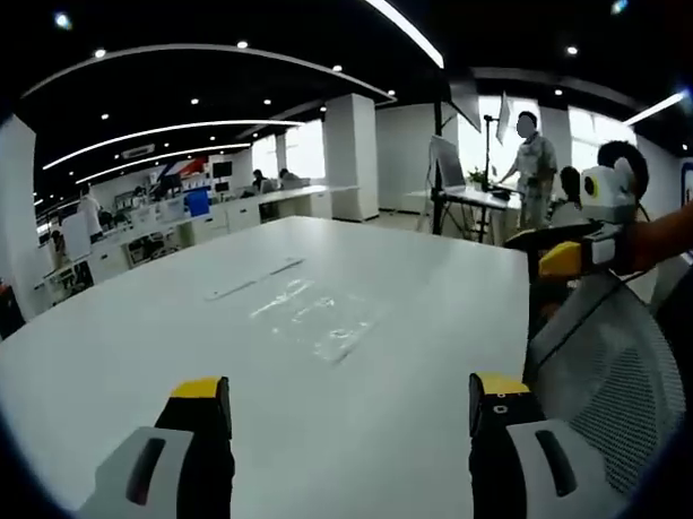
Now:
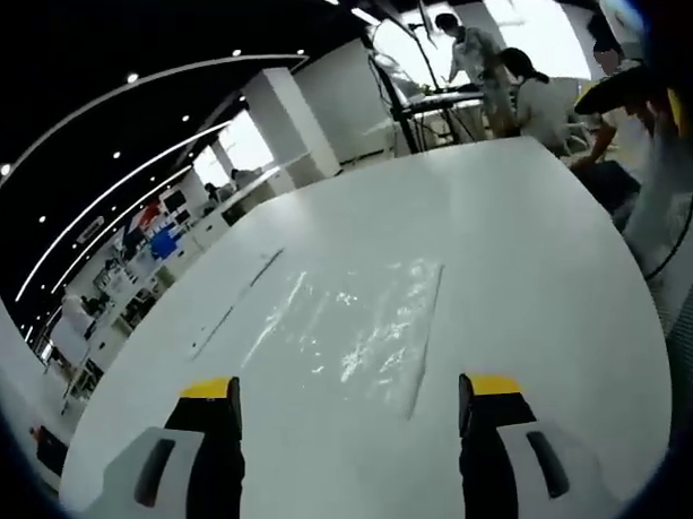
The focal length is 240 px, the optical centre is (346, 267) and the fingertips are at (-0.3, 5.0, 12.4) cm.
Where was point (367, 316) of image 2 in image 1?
[339, 319]
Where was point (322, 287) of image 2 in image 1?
[320, 295]
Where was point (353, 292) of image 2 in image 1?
[338, 303]
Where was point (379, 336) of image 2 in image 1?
[338, 333]
